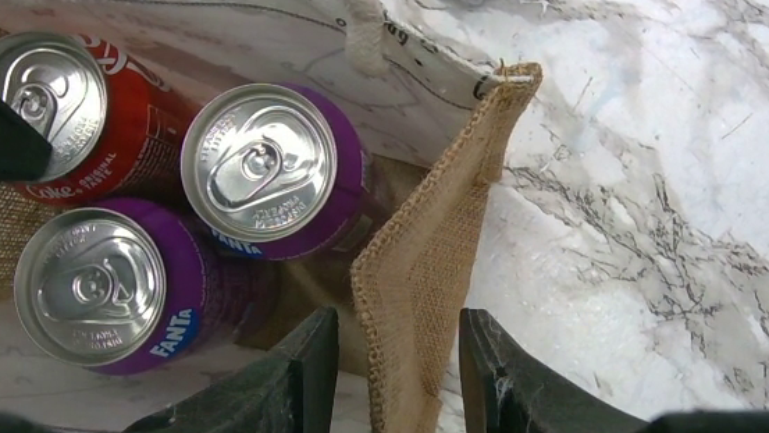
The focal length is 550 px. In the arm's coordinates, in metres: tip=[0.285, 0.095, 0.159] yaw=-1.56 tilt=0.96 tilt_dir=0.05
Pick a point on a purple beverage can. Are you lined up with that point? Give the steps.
Purple beverage can: at (123, 290)
Going straight down, the gripper lands at: (421, 304)
Gap right in the picture ≈ -0.098 m
Gap up in the picture ≈ 0.008 m
Picture right, in the arm's axes = (cos(yaw), sin(yaw)) = (cos(-1.56), sin(-1.56)) = (0.011, -1.000)
Picture up, in the arm's axes = (-sin(yaw), cos(yaw)) = (1.000, 0.011)
Move = gap right · picture right + gap up · picture up = -0.098 · (0.011, -1.000) + 0.008 · (1.000, 0.011) = (0.007, 0.098) m
Target = tip + move = (0.285, 0.095) + (0.007, 0.098) = (0.292, 0.193) m
Distance to move = √(0.007² + 0.098²) = 0.098 m
Lined up (within 0.02 m)? 0.098 ≥ 0.02, so no
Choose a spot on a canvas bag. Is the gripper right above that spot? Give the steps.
Canvas bag: at (219, 21)
Going straight down, the gripper lands at: (421, 304)
Gap right in the picture ≈ -0.064 m
Gap up in the picture ≈ 0.099 m
Picture right, in the arm's axes = (cos(yaw), sin(yaw)) = (cos(-1.56), sin(-1.56)) = (0.011, -1.000)
Picture up, in the arm's axes = (-sin(yaw), cos(yaw)) = (1.000, 0.011)
Move = gap right · picture right + gap up · picture up = -0.064 · (0.011, -1.000) + 0.099 · (1.000, 0.011) = (0.098, 0.065) m
Target = tip + move = (0.285, 0.095) + (0.098, 0.065) = (0.383, 0.160) m
Distance to move = √(0.098² + 0.065²) = 0.118 m
Lined up (within 0.02 m)? 0.118 ≥ 0.02, so no
